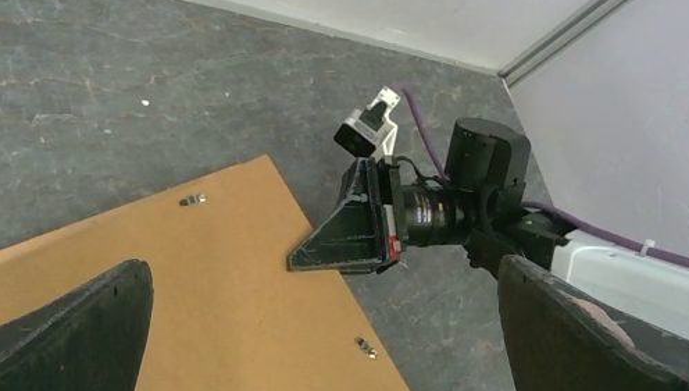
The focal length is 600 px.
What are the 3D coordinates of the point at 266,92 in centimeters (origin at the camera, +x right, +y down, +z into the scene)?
(-9.2, -11.9, 69.8)

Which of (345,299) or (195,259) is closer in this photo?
(195,259)

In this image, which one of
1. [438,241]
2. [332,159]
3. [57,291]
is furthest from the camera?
[332,159]

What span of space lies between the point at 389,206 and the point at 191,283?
0.181 metres

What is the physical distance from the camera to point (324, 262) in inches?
20.54

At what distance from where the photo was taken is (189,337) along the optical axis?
1.506ft

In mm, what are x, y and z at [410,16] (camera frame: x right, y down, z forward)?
(94, -257, 863)

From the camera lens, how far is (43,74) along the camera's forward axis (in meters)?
0.546

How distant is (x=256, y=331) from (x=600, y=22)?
76.1 centimetres

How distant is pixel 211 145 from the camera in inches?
24.41

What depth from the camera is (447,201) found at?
1.845ft

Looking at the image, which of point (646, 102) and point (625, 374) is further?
point (646, 102)

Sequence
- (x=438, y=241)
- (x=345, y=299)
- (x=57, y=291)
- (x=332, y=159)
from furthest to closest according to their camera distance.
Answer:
(x=332, y=159)
(x=438, y=241)
(x=345, y=299)
(x=57, y=291)

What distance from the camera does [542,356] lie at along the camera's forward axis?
0.390ft

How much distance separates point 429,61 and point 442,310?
406mm

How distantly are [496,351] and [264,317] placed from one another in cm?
35.7

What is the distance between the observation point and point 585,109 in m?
0.957

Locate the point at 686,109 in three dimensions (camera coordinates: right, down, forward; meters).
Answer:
(0.474, -0.119, 0.838)

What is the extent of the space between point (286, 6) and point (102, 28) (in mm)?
253

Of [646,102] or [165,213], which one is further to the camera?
[646,102]

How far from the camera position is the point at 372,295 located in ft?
2.153

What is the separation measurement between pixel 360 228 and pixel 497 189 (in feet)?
0.421

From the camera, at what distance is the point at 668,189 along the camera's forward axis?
0.850 meters
